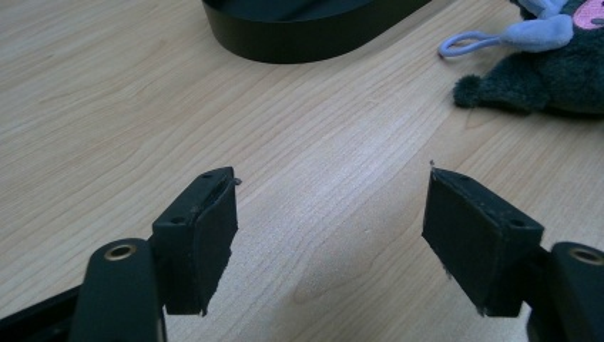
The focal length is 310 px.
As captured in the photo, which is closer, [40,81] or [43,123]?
[43,123]

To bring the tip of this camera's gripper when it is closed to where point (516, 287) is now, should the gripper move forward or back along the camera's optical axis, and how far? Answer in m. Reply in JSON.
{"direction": "back", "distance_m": 0.045}

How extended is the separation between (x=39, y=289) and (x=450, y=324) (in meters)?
0.18

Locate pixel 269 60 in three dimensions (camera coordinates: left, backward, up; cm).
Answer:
(2.3, -21.7, 7.8)

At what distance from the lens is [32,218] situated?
16.1 cm

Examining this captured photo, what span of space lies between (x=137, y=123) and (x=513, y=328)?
0.22m

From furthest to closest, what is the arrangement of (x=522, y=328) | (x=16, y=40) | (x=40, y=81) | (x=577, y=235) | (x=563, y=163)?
(x=16, y=40) → (x=40, y=81) → (x=563, y=163) → (x=577, y=235) → (x=522, y=328)

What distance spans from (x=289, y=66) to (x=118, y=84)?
0.12m

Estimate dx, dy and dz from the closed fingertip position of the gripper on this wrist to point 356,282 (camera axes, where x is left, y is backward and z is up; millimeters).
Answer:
(-13, -15, -39)

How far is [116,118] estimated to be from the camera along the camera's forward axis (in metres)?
0.20

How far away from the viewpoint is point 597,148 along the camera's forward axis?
15.4 cm

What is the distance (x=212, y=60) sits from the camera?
0.23 meters

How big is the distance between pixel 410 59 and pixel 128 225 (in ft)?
0.65

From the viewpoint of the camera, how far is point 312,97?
7.66 inches

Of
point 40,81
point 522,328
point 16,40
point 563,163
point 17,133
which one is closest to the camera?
point 522,328

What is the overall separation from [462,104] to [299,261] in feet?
0.43

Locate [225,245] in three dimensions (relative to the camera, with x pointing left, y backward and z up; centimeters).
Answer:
(2.3, -9.1, -2.2)

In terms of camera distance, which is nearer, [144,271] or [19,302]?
[144,271]

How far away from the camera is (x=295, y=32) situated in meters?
0.20

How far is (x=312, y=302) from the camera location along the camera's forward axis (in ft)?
0.41

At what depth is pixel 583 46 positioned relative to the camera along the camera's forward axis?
0.14 m

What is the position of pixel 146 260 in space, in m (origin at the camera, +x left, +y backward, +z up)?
(0.033, -0.064, -0.018)

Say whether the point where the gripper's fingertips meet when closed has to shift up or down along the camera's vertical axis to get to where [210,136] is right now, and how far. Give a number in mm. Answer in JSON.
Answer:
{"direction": "up", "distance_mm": 28}

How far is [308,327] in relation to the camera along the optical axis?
0.12m

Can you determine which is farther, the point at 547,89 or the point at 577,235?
the point at 547,89

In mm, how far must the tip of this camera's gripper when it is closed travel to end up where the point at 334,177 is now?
46

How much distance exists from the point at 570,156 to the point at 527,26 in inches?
2.69
